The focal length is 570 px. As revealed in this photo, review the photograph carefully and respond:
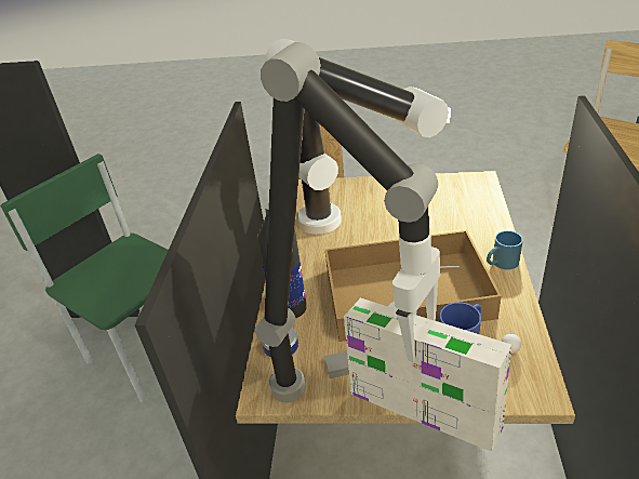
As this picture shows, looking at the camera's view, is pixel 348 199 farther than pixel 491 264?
Yes

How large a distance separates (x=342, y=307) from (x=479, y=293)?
343 millimetres

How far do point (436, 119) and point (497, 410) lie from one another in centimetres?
76.7

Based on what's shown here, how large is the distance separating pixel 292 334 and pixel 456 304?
1.249 feet

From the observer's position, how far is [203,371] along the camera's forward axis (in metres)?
1.349

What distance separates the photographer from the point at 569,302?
1.833 metres

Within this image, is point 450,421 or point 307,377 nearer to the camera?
point 450,421

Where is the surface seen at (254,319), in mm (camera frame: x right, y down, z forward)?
(-213, 263, 1877)

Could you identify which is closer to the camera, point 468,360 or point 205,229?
point 468,360

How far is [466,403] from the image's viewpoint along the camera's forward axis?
3.081 feet

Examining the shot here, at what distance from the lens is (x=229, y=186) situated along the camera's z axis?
1.630 meters

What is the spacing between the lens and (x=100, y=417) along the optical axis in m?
2.306

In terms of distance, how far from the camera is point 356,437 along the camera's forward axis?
83.46 inches

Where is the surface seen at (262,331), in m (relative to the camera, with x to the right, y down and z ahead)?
(-0.110, 0.177, 1.098)

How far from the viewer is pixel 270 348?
1.139 m

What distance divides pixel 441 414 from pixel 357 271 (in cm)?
59.0

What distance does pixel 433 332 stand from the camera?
944mm

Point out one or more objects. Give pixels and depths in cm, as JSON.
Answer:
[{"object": "mug", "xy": [506, 253], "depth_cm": 144.8}, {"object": "block", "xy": [337, 364], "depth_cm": 125.0}, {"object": "box", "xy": [438, 376], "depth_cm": 94.5}]
